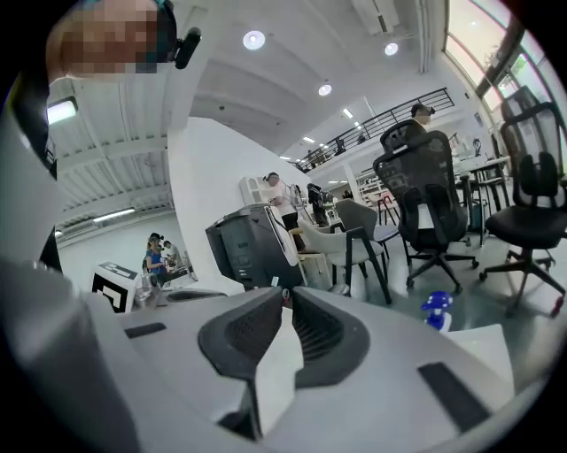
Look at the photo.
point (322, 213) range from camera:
3296 mm
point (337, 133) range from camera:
5412 mm
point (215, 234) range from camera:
1553 mm
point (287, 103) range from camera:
4733 mm
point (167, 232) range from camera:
3326 mm
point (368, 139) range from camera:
4379 mm
